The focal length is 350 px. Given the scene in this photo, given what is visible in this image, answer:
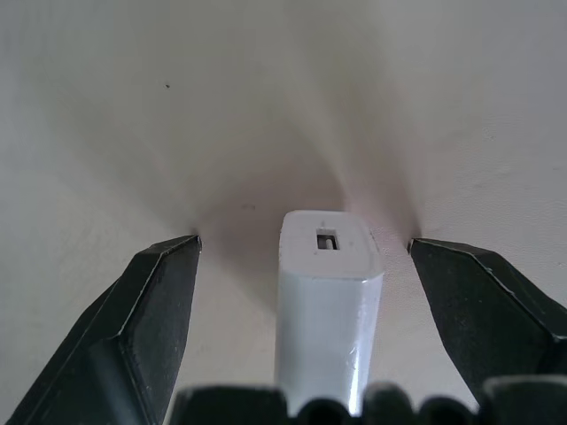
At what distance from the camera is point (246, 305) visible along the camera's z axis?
117 millimetres

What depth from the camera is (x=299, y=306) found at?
75 millimetres

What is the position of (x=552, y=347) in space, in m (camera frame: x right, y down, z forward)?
(0.046, 0.023, 0.058)

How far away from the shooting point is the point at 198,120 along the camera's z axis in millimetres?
94

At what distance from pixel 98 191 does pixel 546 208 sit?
13.6cm

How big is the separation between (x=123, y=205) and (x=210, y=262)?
3.2 centimetres

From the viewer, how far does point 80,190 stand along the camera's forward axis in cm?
10.3

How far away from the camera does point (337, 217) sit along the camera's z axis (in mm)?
90

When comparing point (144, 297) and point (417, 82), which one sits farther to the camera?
point (417, 82)

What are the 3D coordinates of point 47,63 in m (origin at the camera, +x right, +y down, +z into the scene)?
(-0.060, -0.038, 0.089)

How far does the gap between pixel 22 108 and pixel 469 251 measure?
4.72 inches

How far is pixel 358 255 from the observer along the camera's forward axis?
0.081 metres

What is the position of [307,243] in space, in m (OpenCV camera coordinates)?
(0.007, 0.008, 0.085)

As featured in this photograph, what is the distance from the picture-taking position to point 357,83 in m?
0.091

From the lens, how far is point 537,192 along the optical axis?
0.341 feet

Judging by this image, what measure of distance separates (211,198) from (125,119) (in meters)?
0.032

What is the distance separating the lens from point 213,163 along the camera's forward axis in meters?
0.099

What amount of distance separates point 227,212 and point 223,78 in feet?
0.124

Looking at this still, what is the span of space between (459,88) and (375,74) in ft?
0.076

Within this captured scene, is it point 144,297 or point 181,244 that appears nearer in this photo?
point 144,297

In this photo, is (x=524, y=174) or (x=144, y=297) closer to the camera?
(x=144, y=297)
